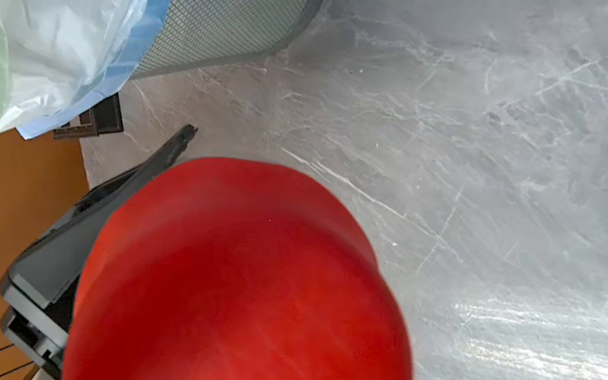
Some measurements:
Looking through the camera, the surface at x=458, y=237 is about thirty-six centimetres away.
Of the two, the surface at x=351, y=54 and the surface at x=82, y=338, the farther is the surface at x=351, y=54.
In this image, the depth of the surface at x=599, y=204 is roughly thirty centimetres.
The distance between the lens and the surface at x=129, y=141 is sixty-three centimetres.
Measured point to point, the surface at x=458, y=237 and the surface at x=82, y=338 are thirty-one centimetres apart.
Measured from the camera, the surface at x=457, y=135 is thirty-four centimetres away.
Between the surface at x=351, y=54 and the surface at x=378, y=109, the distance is four centimetres.
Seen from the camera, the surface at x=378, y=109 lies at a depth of thirty-eight centimetres.
